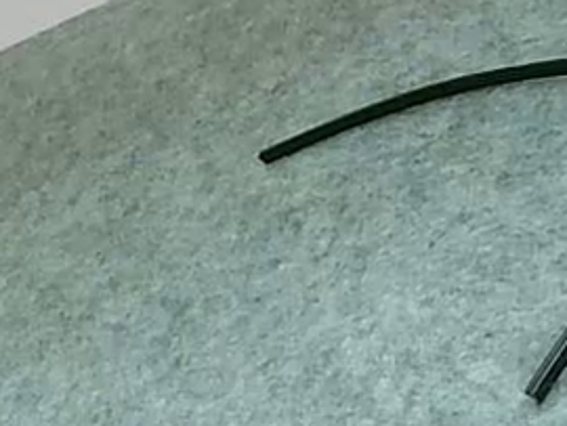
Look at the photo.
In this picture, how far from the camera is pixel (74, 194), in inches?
Somewhere near 14.1 in.
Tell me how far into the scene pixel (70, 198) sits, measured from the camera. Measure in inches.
Approximately 14.1 in.
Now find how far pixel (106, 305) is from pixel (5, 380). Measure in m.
They're about 0.041 m apart.
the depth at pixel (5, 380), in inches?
Approximately 11.9 in.
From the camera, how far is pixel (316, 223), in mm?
The camera is 295 mm from pixel (316, 223).
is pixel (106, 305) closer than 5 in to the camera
No.
